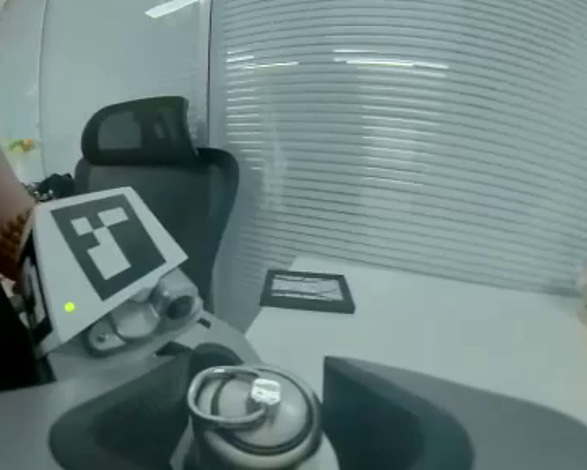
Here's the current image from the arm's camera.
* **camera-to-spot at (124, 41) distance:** 543 millimetres
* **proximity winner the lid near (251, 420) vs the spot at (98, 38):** the lid near (251, 420)
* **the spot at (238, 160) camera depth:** 590 millimetres
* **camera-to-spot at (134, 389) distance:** 55 millimetres
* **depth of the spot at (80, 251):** 88 millimetres
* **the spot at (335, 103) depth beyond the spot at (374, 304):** 89 millimetres
